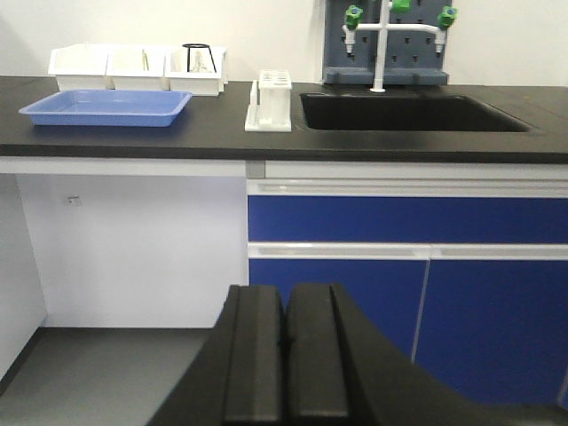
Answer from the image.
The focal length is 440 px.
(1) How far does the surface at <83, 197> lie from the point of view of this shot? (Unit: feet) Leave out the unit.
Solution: 4.2
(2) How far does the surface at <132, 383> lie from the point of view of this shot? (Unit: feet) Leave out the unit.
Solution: 4.2
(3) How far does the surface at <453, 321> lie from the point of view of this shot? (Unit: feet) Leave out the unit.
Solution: 3.3
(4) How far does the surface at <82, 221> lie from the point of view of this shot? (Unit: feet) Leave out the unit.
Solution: 4.3
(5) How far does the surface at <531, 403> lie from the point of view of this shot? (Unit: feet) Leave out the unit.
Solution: 3.7
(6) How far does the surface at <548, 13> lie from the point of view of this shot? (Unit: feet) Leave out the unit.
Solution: 4.6
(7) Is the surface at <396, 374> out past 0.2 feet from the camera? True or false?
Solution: True
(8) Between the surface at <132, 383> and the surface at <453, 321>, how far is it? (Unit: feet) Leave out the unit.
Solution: 2.9
